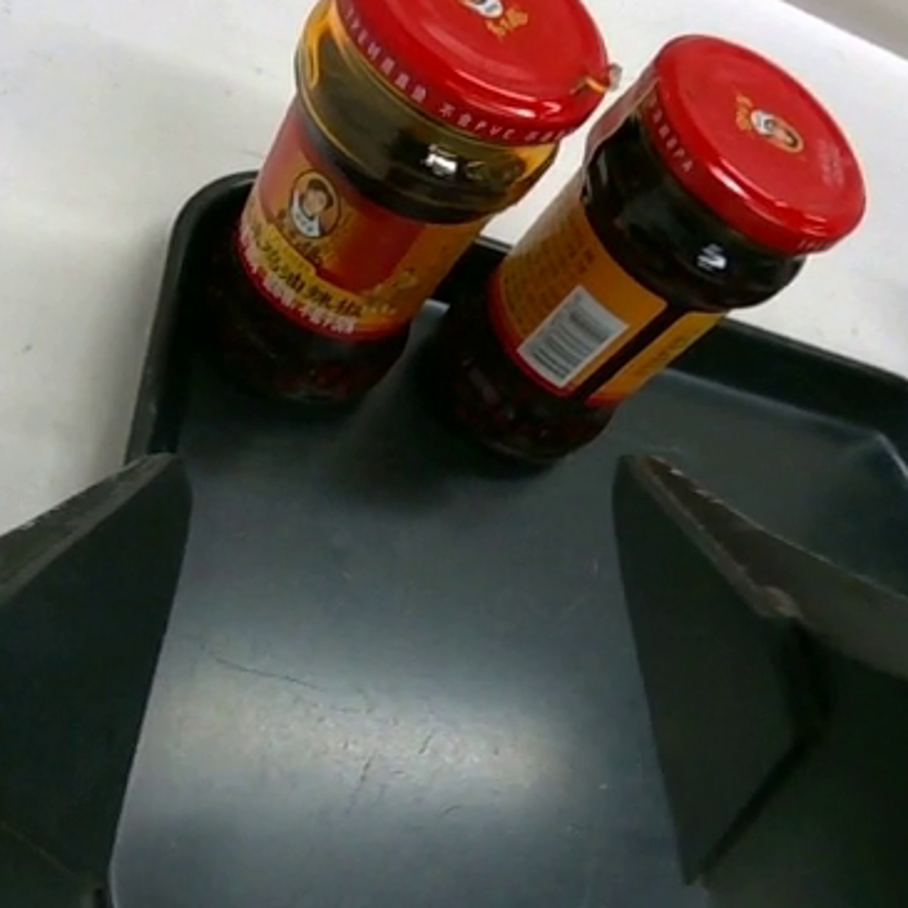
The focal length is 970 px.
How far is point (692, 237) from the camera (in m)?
0.232
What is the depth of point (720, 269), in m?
0.238
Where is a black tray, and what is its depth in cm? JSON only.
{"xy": [399, 759], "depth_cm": 25.8}
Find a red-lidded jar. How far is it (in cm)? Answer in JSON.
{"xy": [720, 175], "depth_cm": 22.2}
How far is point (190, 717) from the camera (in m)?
0.240
